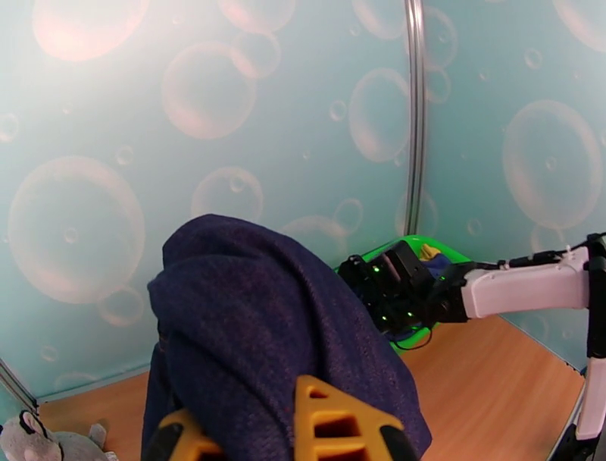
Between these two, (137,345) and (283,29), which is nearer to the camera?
(283,29)

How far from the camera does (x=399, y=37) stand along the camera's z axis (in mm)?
668

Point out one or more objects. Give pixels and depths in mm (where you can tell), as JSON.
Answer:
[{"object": "navy fabric", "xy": [258, 318], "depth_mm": 83}, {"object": "small grey plush toy", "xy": [31, 445]}]

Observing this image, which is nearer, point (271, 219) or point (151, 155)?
point (151, 155)

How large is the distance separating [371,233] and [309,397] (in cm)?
83.1

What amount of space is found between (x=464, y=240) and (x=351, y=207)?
1.131 feet

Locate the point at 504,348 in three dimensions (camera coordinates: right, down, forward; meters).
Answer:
(0.506, 0.264, 0.555)

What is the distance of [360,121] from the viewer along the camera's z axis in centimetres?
70.8

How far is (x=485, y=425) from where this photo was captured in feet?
1.334

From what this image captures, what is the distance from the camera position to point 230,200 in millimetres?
618

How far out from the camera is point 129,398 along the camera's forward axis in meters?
0.542

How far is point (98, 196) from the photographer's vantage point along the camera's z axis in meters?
0.480

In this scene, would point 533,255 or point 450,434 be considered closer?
point 533,255

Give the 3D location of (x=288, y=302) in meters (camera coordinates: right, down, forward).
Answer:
(0.001, 0.021, 0.094)

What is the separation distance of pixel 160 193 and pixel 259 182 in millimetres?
201

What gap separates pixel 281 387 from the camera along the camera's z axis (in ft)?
0.227

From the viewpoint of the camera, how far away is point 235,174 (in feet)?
1.983

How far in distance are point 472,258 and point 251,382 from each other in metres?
0.882
